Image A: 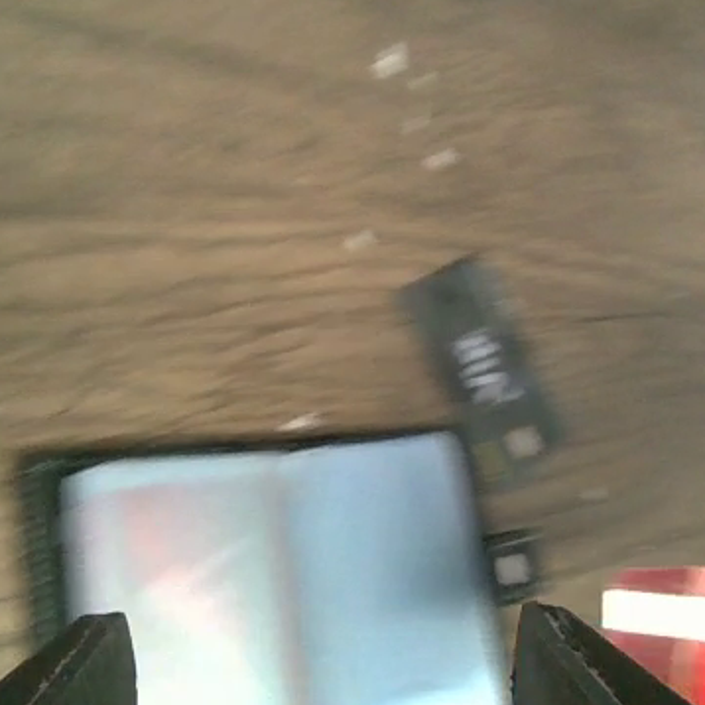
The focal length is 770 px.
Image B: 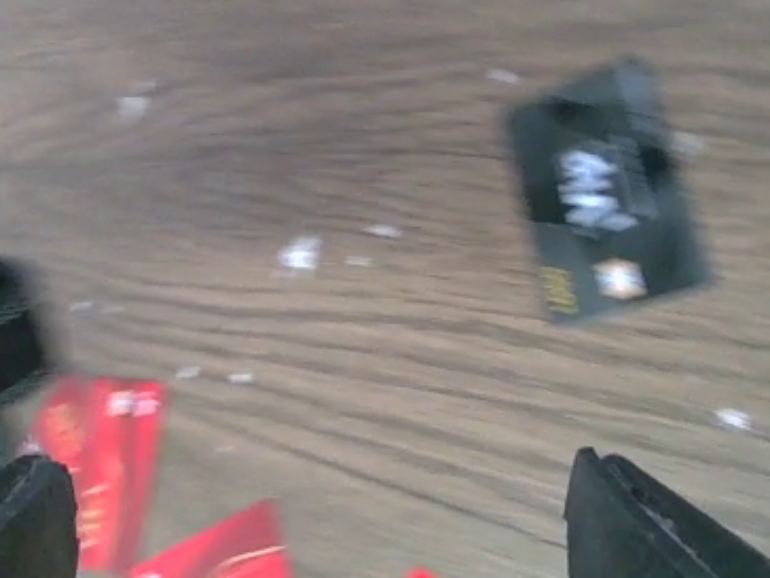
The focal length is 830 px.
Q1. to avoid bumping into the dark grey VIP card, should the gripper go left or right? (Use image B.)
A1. Left.

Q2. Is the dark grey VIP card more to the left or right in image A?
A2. Right.

